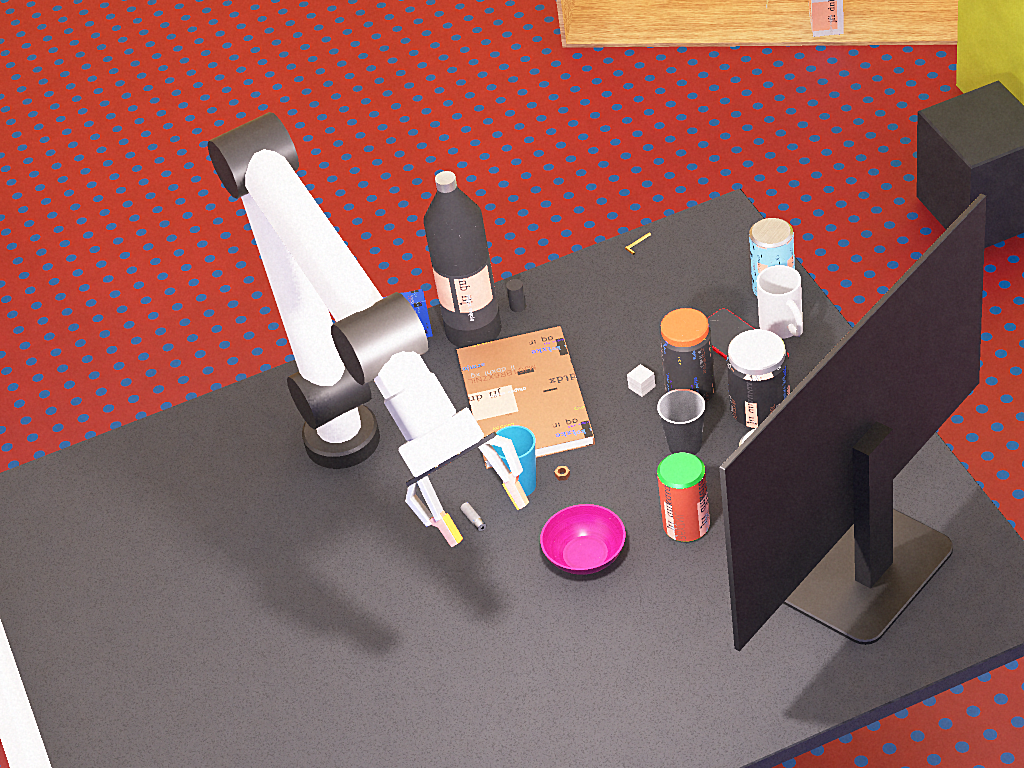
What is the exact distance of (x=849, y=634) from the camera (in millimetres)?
3045

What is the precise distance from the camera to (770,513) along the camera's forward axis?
9.198 ft

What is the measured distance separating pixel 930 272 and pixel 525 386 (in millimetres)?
756

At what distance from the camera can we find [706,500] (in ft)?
10.39

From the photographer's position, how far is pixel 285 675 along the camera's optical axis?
312.4cm

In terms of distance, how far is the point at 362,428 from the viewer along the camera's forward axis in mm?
3383

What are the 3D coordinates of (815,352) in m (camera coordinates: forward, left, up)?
(3.427, -0.456, 0.047)

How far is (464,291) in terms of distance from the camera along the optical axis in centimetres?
343.4

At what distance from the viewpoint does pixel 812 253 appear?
14.966 ft

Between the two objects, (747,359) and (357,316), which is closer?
(357,316)

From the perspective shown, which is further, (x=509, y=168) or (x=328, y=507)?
(x=509, y=168)

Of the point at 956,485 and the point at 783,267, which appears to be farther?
the point at 783,267

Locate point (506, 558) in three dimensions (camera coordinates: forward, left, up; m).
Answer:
(3.221, 0.008, -0.246)

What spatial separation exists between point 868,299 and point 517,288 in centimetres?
114.8

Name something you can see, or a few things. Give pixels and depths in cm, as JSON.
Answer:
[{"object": "cup", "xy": [682, 420], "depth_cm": 332.6}, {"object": "cube", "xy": [641, 380], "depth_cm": 339.1}]

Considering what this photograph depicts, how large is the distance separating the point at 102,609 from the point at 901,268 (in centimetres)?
192.4

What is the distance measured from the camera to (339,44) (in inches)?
205.90

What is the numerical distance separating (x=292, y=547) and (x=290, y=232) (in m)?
0.53
